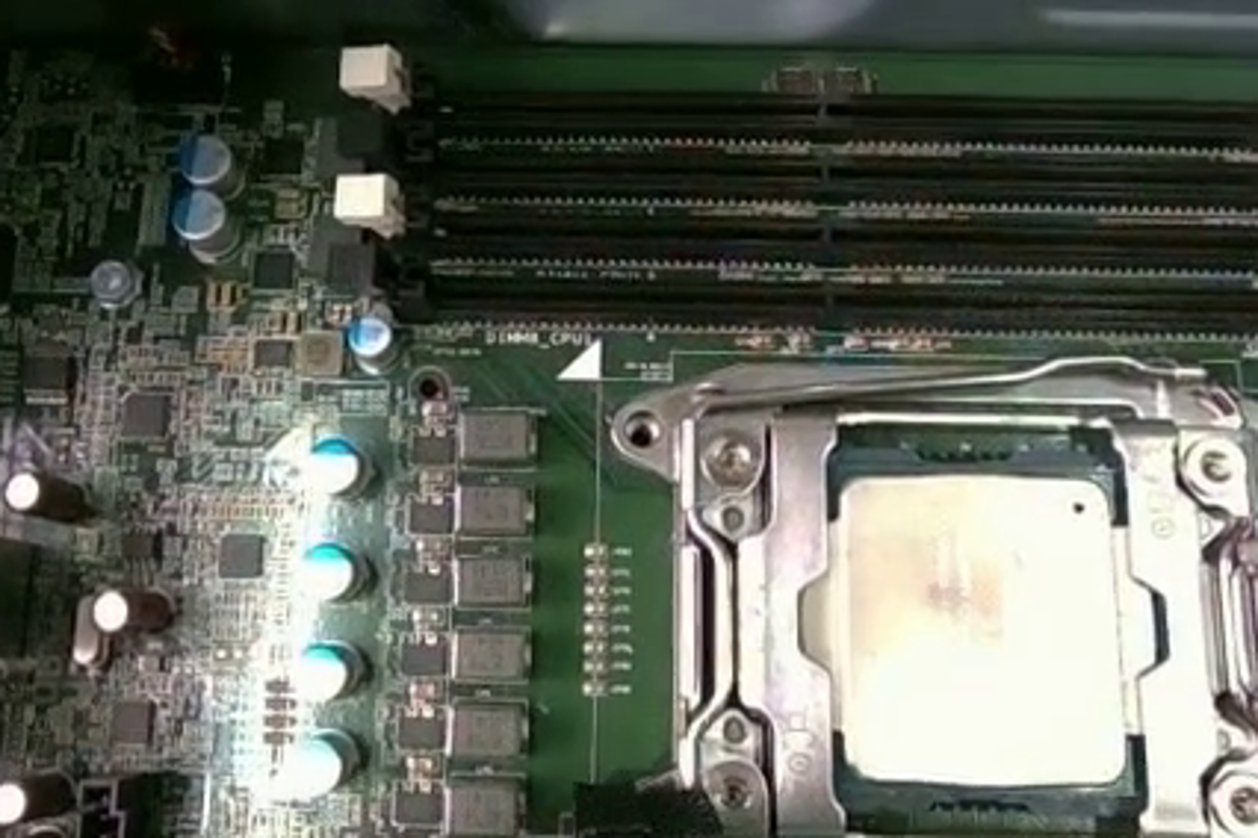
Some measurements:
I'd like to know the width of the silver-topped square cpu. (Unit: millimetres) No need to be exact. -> 48 mm.
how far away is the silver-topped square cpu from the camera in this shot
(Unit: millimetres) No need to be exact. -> 160 mm.
